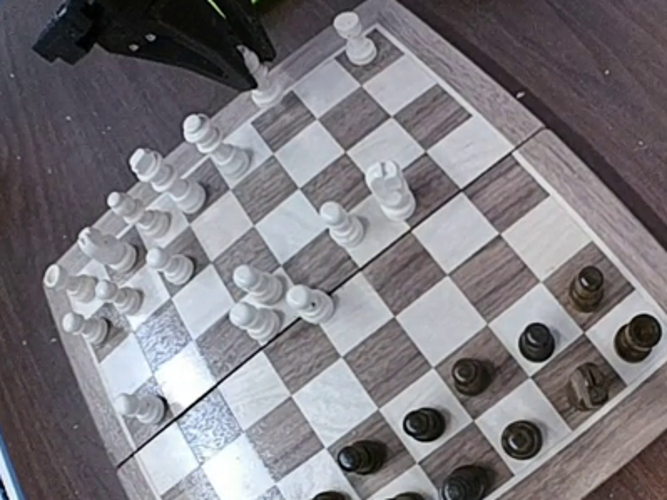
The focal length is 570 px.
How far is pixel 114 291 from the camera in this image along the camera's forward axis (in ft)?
1.034

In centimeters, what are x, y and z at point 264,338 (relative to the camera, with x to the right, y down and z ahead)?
(-3.3, 4.2, 26.8)

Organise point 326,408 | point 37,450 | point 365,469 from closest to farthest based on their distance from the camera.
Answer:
point 365,469 < point 326,408 < point 37,450

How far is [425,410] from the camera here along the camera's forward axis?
23.2cm

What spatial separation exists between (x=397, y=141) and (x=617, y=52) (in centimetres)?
14.4

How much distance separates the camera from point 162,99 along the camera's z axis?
39.6 cm

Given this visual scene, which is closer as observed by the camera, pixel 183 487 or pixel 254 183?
pixel 183 487

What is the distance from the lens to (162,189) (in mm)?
293

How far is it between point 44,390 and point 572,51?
1.316ft

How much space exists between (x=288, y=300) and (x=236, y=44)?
124 mm

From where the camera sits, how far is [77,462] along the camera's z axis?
0.322 metres

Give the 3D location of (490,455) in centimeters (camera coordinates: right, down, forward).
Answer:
(6.5, 8.6, 22.1)

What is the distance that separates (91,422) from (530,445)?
263mm

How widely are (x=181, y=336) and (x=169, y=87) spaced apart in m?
0.200

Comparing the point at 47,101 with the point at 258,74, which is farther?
the point at 47,101

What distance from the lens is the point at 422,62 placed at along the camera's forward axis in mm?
299

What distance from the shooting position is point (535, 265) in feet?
0.791

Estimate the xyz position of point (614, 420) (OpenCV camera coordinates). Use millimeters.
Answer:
(116, 70, 208)

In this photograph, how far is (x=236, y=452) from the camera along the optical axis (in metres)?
0.260

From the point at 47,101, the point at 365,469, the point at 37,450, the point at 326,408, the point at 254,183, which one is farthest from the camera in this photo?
the point at 47,101

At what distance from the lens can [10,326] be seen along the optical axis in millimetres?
380

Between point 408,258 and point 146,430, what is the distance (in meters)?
0.164

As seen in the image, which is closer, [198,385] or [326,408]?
[326,408]
